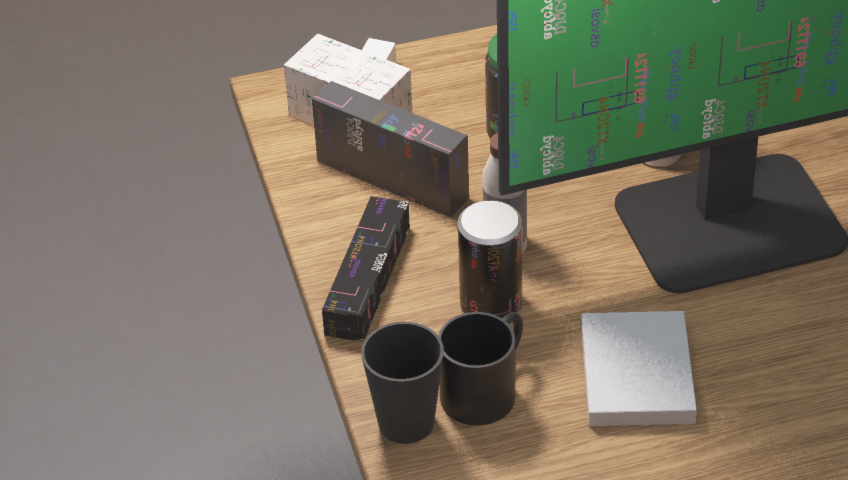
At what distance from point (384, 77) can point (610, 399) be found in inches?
20.01

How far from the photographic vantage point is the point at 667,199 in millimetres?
2363

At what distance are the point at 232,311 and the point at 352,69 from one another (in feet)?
3.450

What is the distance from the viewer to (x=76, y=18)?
4000 mm

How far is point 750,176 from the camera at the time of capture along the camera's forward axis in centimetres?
231.3

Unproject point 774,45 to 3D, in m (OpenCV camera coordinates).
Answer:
(0.357, -0.198, 2.181)

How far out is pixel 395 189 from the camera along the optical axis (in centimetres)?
239.3

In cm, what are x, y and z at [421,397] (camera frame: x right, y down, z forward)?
(-0.2, 15.3, 207.7)

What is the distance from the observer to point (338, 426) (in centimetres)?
323.6

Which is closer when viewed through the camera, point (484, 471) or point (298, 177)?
point (484, 471)

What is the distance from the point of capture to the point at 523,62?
82.54 inches

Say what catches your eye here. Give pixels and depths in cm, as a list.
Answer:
- box [366, 269]: 225.5 cm

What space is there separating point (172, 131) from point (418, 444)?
1.727 metres

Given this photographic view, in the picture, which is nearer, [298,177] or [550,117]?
[550,117]

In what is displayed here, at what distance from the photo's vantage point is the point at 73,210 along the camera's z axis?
3.610 meters

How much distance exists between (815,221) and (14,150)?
1808 millimetres

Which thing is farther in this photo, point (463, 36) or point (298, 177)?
point (463, 36)

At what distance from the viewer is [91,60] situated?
153.78 inches
